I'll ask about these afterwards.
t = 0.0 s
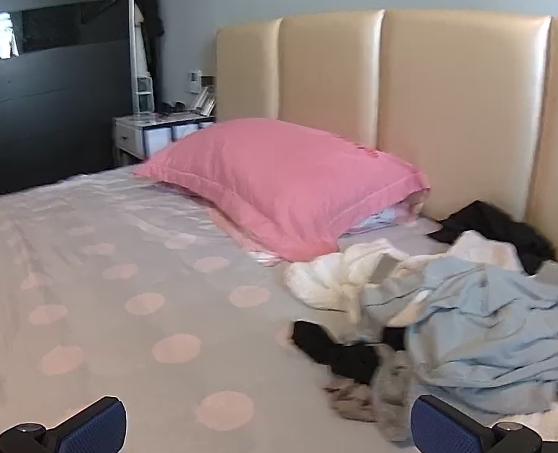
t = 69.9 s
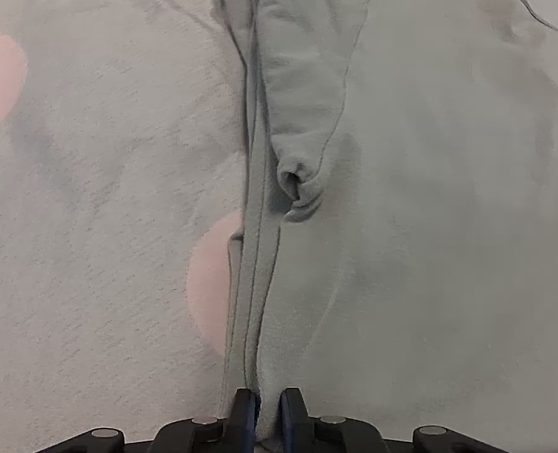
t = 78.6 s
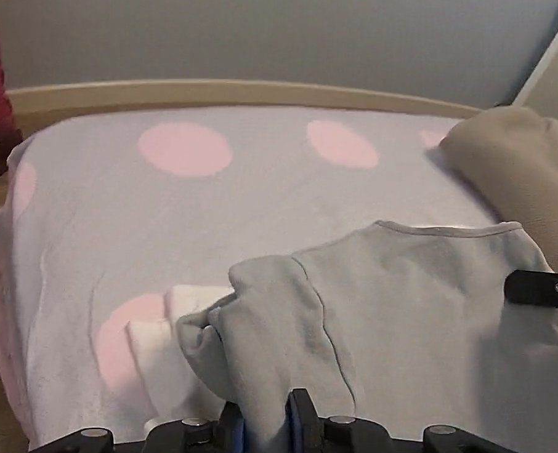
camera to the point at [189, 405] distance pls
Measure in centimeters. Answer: 20.1 centimeters.
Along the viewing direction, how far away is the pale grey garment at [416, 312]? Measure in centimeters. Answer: 23.5 centimeters.
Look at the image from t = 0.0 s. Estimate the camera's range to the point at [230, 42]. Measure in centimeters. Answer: 168.2 centimeters.
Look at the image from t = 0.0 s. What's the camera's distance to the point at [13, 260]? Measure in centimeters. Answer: 87.9 centimeters.
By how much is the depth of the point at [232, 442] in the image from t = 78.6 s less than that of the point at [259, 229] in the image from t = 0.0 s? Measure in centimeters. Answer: 83.4 centimeters.
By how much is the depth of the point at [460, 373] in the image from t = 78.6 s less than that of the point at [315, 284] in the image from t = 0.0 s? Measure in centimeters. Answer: 50.7 centimeters.
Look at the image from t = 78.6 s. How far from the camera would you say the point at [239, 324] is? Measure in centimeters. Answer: 14.5 centimeters.
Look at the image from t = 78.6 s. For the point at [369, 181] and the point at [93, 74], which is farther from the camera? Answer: The point at [93, 74].
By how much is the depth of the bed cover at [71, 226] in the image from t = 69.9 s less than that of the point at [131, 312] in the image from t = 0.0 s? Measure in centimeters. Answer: 52.2 centimeters.
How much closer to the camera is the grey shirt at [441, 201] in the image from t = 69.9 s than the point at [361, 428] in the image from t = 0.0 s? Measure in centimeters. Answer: 28.0 centimeters.
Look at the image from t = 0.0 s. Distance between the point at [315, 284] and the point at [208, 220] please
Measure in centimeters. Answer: 42.6 centimeters.
